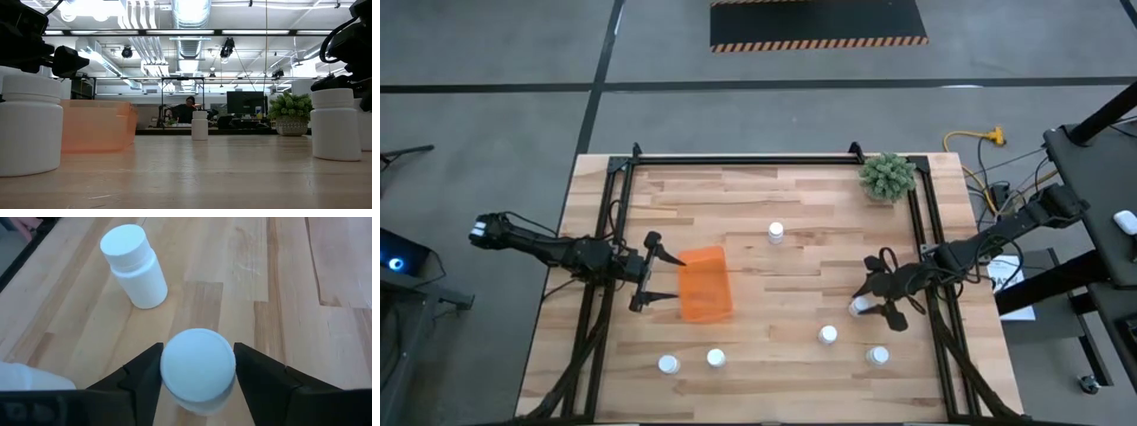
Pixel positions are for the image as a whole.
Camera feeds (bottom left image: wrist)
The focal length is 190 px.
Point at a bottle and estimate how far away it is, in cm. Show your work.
Location: (198, 364)
Opposite edges: (160, 372), (235, 372)
Apparent size = 235 − 160 = 75 px
Physical size ≈ 3.4 cm
Depth = focal length × physical size ÷ apparent size = 190 × 3.4 ÷ 75 = 8.6 cm
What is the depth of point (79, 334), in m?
0.191
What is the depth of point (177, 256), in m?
0.226
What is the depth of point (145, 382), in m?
0.069
